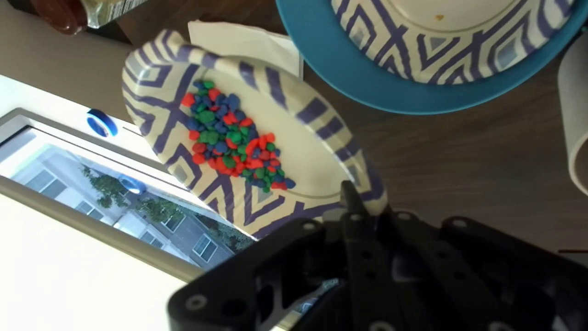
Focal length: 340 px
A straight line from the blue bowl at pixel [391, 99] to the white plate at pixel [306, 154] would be 0.090 m long.
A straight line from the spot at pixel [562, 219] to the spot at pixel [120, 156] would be 1.104 m long.
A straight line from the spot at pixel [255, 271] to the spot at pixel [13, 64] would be 1.343 m long.
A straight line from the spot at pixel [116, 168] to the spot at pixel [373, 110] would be 1.040 m long.
